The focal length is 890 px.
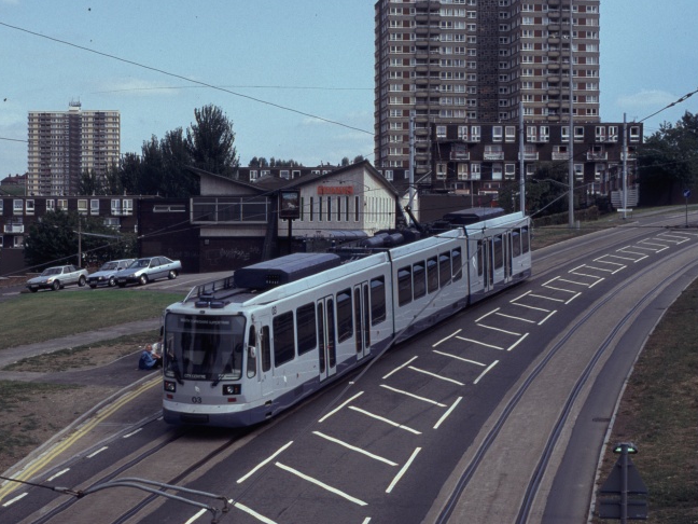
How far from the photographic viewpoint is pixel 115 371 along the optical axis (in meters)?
26.1

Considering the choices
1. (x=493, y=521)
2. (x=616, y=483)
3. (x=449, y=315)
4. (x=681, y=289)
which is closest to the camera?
(x=616, y=483)

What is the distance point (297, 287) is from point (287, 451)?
398 centimetres

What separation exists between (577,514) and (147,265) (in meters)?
41.5

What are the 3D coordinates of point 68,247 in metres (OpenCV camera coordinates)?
(-24.68, -1.28, 78.29)

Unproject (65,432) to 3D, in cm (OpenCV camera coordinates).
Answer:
(-629, 378, 1973)

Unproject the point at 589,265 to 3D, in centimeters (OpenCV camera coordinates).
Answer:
(1121, 18, 4127)

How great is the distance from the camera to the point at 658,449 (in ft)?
56.9

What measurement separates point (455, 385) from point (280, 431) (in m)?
5.43

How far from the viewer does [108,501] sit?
15.0 m

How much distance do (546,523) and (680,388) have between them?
28.8 feet

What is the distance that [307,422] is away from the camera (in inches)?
769

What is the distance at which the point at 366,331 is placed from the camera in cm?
2312

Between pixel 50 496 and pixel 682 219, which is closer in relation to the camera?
pixel 50 496

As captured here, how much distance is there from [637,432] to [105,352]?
58.3 ft

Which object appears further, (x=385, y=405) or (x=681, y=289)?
(x=681, y=289)

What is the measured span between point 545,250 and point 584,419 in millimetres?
28983

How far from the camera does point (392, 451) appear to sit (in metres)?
17.6

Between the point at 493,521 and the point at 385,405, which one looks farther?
the point at 385,405

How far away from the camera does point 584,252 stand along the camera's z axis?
45.8 metres

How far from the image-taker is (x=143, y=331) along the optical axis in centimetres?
3346

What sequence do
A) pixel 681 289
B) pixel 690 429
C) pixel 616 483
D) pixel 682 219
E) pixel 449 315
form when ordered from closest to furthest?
pixel 616 483
pixel 690 429
pixel 449 315
pixel 681 289
pixel 682 219

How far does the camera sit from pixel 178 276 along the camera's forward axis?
56.4 metres
